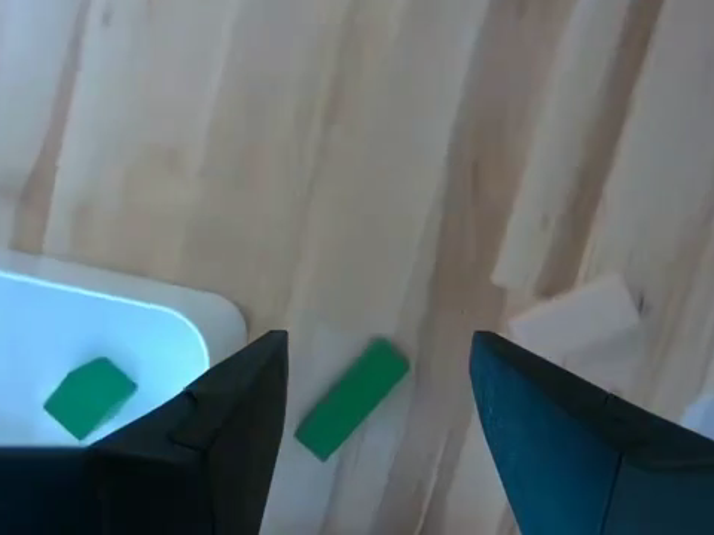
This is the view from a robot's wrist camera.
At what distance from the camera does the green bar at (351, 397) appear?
270 mm
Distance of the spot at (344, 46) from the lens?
271 mm
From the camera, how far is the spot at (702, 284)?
264 mm
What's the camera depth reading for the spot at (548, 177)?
267 mm
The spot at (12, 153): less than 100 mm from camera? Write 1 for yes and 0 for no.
0
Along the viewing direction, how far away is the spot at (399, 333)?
280 mm
